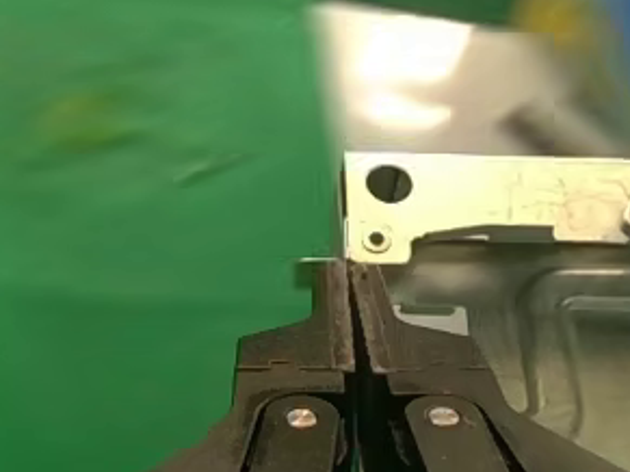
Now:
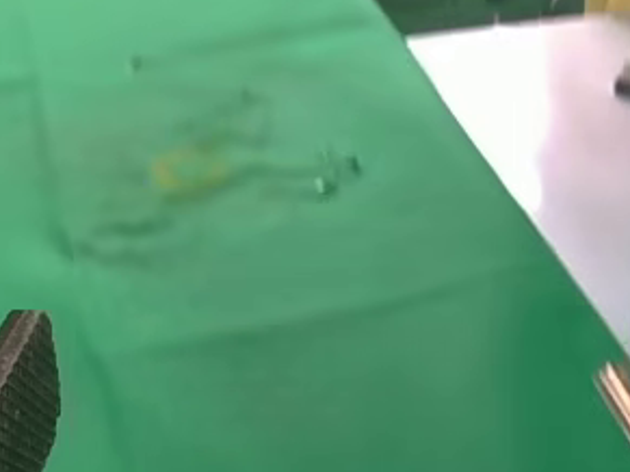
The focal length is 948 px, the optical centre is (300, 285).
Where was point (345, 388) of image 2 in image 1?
[150, 374]
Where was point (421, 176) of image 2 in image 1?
[285, 187]
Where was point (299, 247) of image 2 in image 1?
[157, 229]
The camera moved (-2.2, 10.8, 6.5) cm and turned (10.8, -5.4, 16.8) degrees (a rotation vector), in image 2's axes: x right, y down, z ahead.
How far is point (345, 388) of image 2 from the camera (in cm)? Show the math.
Same point in image 1: (150, 374)
Lens distortion: small
Corrected for the turn = (150, 374) rotated by (-10.8, 5.4, -16.8) degrees = (295, 584)
Disparity in y = 584 - 388 = 196 px
Pixels from centre = 584 - 285 = 299 px
Depth = (focal length * move down - pixels from centre * move ahead) / disparity = (948 * 10.8 - 299 * 6.5) / 196 = (10238.4 - 1943.5) / 196 = 8294.9 / 196 = 42.3 cm
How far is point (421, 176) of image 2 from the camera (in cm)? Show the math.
Same point in image 1: (285, 187)
Lens distortion: small
Corrected for the turn = (285, 187) rotated by (-10.8, 5.4, -16.8) degrees = (372, 359)
Disparity in y = 359 - 176 = 183 px
Pixels from centre = 359 - 285 = 74 px
Depth = (focal length * move down - pixels from centre * move ahead) / disparity = (948 * 10.8 - 74 * 6.5) / 183 = (10238.4 - 481) / 183 = 9757.4 / 183 = 53.3 cm
